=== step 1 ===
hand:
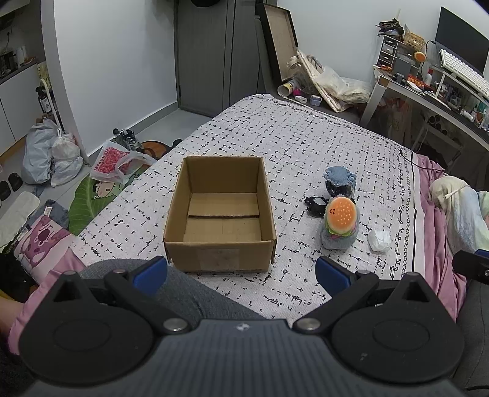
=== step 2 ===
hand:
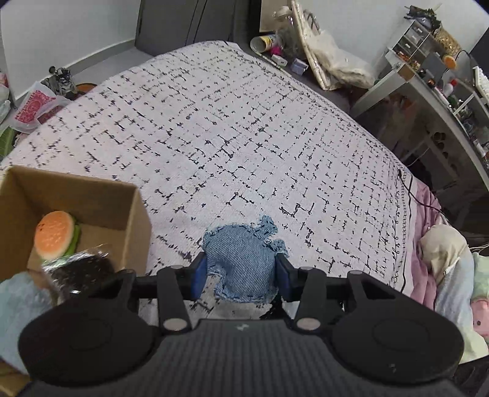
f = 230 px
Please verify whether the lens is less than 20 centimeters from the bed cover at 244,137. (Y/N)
N
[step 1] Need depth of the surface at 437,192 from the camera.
48.5 centimeters.
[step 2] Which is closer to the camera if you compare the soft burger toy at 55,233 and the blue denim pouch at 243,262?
The blue denim pouch is in front.
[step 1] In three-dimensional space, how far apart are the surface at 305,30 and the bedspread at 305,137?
About 84.7 centimeters, straight-line.
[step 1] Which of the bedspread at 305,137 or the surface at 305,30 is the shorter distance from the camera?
The bedspread at 305,137 is closer to the camera.
